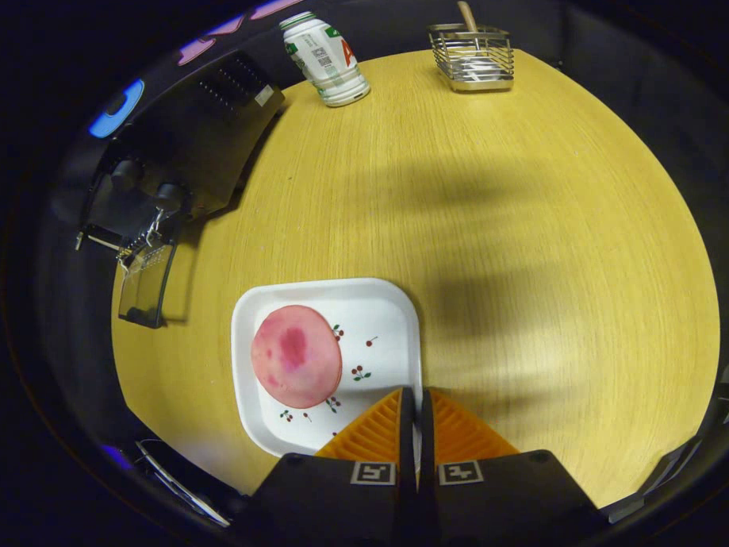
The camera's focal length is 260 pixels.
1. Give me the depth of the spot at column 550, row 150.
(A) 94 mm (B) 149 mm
(B) 149 mm
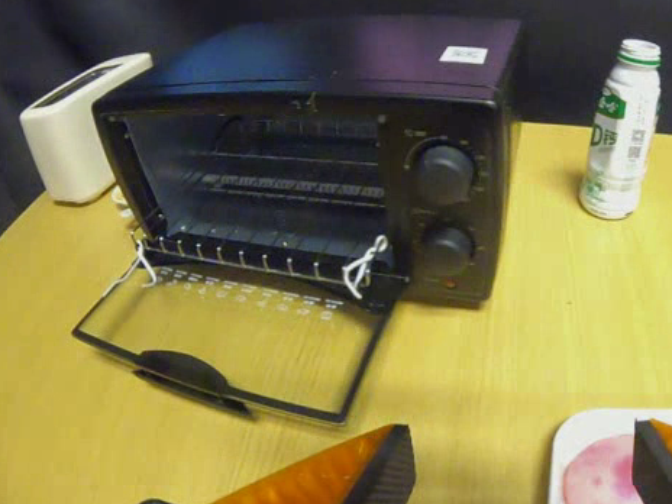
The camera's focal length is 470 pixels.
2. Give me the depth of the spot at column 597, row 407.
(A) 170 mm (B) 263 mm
(B) 263 mm
